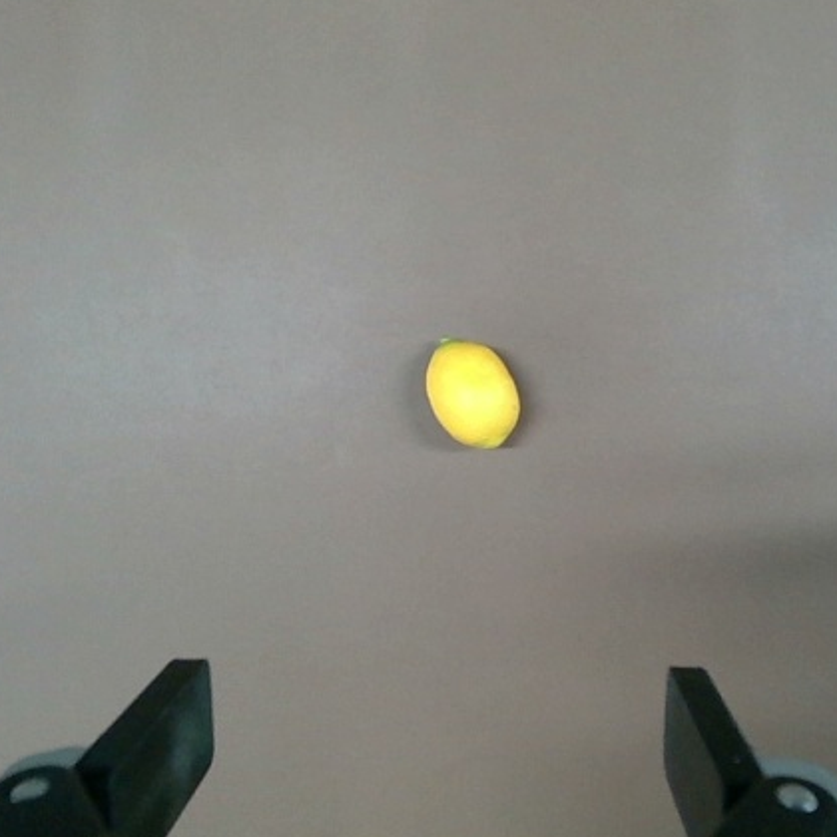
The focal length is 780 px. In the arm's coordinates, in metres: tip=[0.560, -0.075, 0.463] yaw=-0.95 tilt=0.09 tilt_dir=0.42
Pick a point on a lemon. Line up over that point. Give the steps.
Lemon: pixel (471, 389)
Spot straight below the gripper: (468, 489)
Offset right in the picture ~ 0.005 m
Offset up in the picture ~ 0.079 m
Picture right, in the arm's axes = (cos(yaw), sin(yaw)) = (cos(-0.95), sin(-0.95)) = (0.582, -0.813)
Picture up, in the arm's axes = (-sin(yaw), cos(yaw)) = (0.813, 0.582)
Move = offset right * picture right + offset up * picture up = 0.005 * (0.582, -0.813) + 0.079 * (0.813, 0.582) = (0.067, 0.042) m
Target = tip + move = (0.560, -0.075) + (0.067, 0.042) = (0.627, -0.033) m
Length of the move = sqrt(0.067**2 + 0.042**2) = 0.079 m
Lined up before the move (within 0.02 m)? 0.079 >= 0.02, so no
